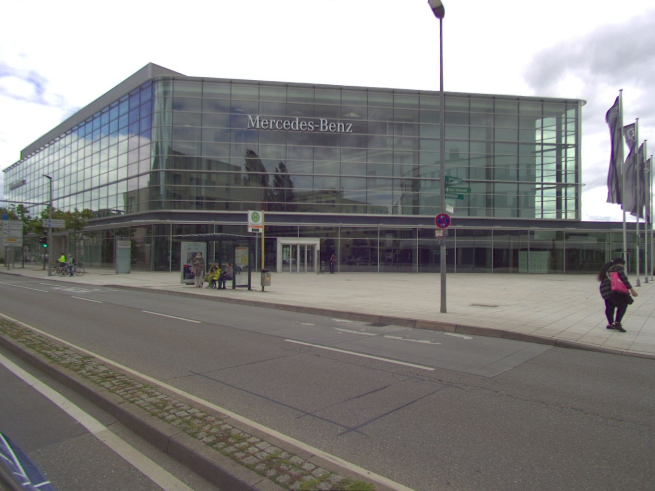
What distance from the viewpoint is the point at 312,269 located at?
32.8 m

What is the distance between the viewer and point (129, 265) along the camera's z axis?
34529 mm

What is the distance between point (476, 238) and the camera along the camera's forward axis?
57.8 m

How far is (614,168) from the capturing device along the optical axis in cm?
1828

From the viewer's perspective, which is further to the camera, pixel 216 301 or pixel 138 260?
pixel 138 260

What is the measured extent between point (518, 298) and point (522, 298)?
0.42 metres

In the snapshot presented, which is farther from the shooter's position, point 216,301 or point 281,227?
point 281,227

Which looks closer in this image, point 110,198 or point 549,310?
point 549,310

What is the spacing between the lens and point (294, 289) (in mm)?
15666

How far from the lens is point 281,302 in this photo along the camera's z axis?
489 inches

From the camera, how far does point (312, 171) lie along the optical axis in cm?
3594

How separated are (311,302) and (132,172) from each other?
3275 centimetres

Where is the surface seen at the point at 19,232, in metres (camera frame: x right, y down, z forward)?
(-34.41, -1.45, 46.08)

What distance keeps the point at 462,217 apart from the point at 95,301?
105ft

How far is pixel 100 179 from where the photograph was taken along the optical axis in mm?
42219

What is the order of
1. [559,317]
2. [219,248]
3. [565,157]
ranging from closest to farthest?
1. [559,317]
2. [219,248]
3. [565,157]

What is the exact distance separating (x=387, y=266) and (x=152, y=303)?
26948 millimetres

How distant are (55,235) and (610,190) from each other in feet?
204

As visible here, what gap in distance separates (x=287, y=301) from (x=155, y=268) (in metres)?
24.3

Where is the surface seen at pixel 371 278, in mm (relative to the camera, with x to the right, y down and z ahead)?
(2491, 1845, 23233)

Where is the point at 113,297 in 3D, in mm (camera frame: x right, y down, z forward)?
(-6879, 1609, 13205)

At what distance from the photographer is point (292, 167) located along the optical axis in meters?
35.4

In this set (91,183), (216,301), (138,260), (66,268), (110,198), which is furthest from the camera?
(91,183)
